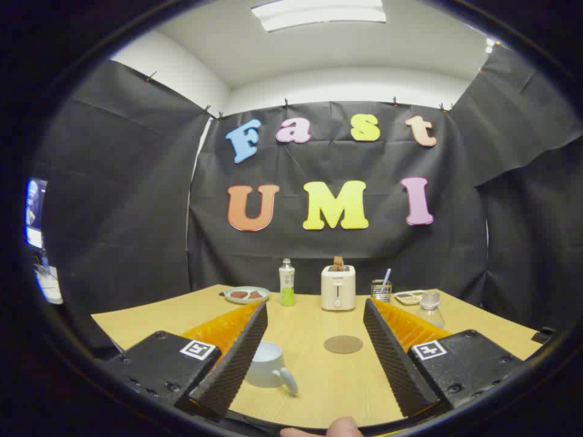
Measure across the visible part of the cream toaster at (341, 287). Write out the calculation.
Actual size: about 12.6 cm
Edges: (320, 287), (355, 287)
Size in the image = 355 - 320 = 35 px
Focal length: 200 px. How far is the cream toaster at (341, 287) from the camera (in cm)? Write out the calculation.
Distance from the camera = focal length * actual size / size in the image = 200 * 12.6 / 35 = 72.0 cm
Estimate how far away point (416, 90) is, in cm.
119.6
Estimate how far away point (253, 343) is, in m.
0.10
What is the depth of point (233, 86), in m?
1.59
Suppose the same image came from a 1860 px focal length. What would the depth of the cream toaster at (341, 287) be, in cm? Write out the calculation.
Distance from the camera = focal length * actual size / size in the image = 1860 * 12.6 / 35 = 669.6 cm
